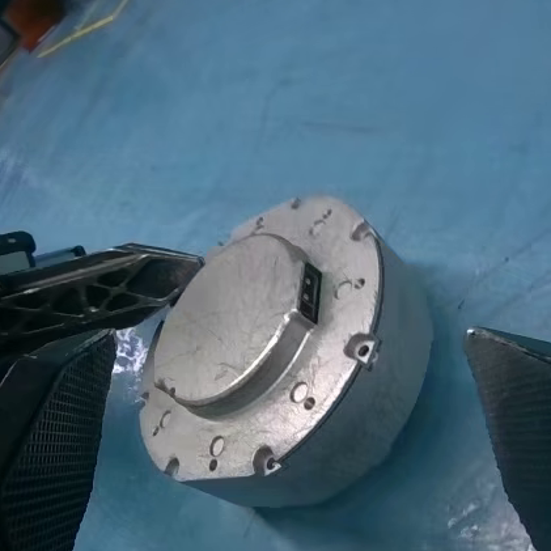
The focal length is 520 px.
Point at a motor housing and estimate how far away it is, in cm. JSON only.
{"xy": [384, 393], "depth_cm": 12.7}
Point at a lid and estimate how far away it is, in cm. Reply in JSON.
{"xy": [251, 334], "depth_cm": 13.7}
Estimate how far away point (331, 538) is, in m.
0.147
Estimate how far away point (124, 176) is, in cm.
37.3
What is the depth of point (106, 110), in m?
0.481
